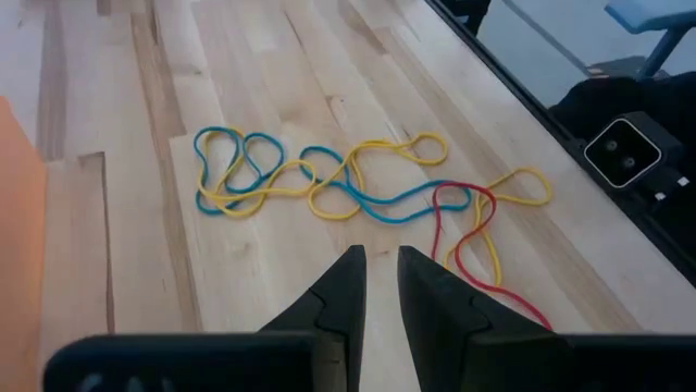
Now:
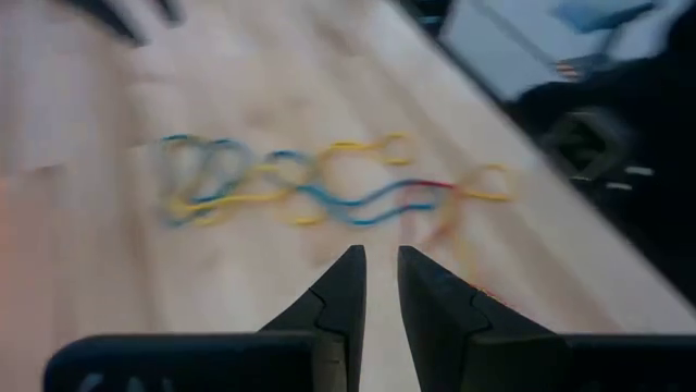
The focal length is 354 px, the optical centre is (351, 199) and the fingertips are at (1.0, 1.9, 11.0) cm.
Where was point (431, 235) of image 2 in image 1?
[462, 236]
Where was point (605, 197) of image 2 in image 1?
[638, 206]
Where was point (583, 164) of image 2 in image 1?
[620, 172]
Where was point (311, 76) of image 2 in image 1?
[345, 74]
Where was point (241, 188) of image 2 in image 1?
[275, 182]
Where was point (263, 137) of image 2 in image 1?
[297, 133]
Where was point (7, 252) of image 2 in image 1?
[55, 233]
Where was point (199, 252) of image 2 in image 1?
[234, 241]
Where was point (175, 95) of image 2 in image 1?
[214, 88]
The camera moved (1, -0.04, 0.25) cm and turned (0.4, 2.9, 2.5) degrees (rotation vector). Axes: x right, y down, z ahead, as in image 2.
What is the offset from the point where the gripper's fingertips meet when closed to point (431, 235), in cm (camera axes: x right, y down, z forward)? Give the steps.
Match in image 1: (462, 236)
Lens distortion: small
With the camera's turn undone = (462, 236) rotated by (-0.4, -2.9, -2.5) degrees = (444, 234)
Disparity in x = 444 - 431 = 13 px
Pixels from centre = 444 - 351 = 93 px
Depth = (focal length * move right - pixels from centre * move ahead) / disparity = (354 * 1 - 93 * 0.25) / 13 = (354 - 23.25) / 13 = 330.75 / 13 = 25.4 cm
Right of the camera = (x - centre x) * depth / focal length = (431 - 351) * 25.4 / 354 = 5.7 cm
Down from the camera = (y - centre y) * depth / focal length = (235 - 199) * 25.4 / 354 = 2.6 cm
From the fingertips = (right, down, depth) - fingertips = (5.7, 2.6, 25.4) - (1.0, 1.9, 11.0) = (4.7, 0.7, 14.4) cm
Would the fingertips close on that exact spot? no
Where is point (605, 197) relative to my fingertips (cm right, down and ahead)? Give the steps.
Match in image 1: (638, 206)
Lens distortion: small
With the camera's turn undone = (638, 206) rotated by (-0.4, -2.9, -2.5) degrees = (610, 196)
Disparity in x = 610 - 605 = 5 px, too small to triangulate
Estimated depth: about 28.6 cm
Right of the camera: about 20.8 cm
Down from the camera: about -0.2 cm
From the fingertips = (right, down, depth) - fingertips = (20.8, -0.2, 28.6) - (1.0, 1.9, 11.0) = (19.8, -2.1, 17.6) cm
Would the fingertips close on that exact spot? no
